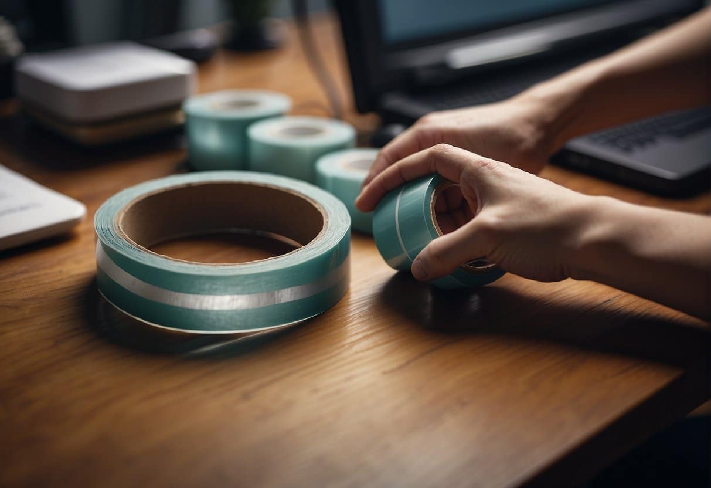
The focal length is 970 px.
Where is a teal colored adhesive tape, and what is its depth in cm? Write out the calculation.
Location: (222, 283)
Edge pixels: (96, 253), (347, 250)
Size in pixels = √((347 − 96)² + (253 − 250)²) = 251 px
Real size ≈ 15.3 cm
Distance = focal length × real size / size in pixels = 970 × 15.3 / 251 = 59.1 cm
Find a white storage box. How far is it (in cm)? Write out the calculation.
Location: (104, 82)
Edge pixels: (17, 84), (196, 79)
Size in pixels = √((196 − 17)² + (84 − 79)²) = 179 px
Real size ≈ 15.5 cm
Distance = focal length × real size / size in pixels = 970 × 15.5 / 179 = 84.0 cm
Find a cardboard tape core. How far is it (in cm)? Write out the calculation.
Location: (220, 213)
Edge pixels: (116, 217), (323, 210)
Size in pixels = √((323 − 116)² + (217 − 210)²) = 207 px
Real size ≈ 14.7 cm
Distance = focal length × real size / size in pixels = 970 × 14.7 / 207 = 68.9 cm
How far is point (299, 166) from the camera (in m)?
0.76
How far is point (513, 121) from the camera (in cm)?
71.5
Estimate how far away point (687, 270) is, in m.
0.56
